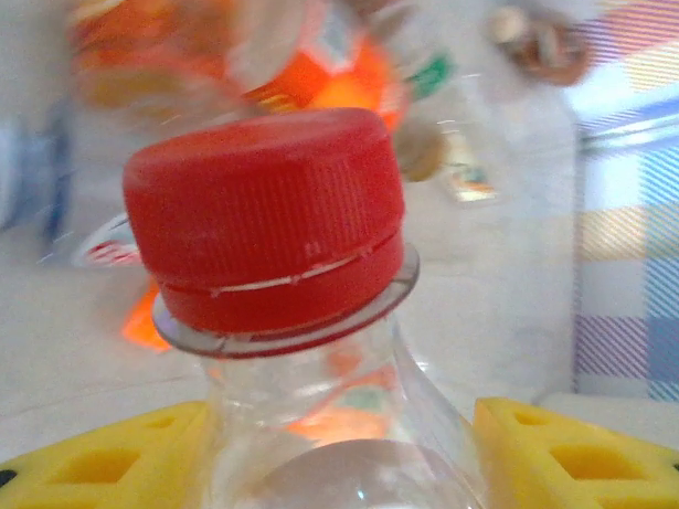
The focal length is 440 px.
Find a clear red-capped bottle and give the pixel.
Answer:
[268, 213]

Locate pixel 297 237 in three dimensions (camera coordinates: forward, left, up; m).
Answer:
(0.057, 0.005, 0.002)

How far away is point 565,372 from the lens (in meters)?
0.568

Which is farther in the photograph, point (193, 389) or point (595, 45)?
point (595, 45)

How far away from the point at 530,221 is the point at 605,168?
0.314 meters

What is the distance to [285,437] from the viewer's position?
0.069 metres

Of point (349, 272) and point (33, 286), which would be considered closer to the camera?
point (349, 272)

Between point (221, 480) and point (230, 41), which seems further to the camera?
point (230, 41)

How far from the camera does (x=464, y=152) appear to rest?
0.315m

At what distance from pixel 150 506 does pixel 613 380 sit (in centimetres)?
71.7

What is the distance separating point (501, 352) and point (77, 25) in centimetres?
42.1

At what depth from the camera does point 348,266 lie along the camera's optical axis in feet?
0.199

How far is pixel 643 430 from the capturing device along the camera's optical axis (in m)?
0.397

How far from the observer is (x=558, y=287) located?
1.866 feet

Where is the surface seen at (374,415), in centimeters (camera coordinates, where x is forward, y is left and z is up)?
(7.0, -0.6, -2.6)

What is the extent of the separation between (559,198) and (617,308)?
20.2cm

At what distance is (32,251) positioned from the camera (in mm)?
156

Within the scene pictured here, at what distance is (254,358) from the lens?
63 millimetres
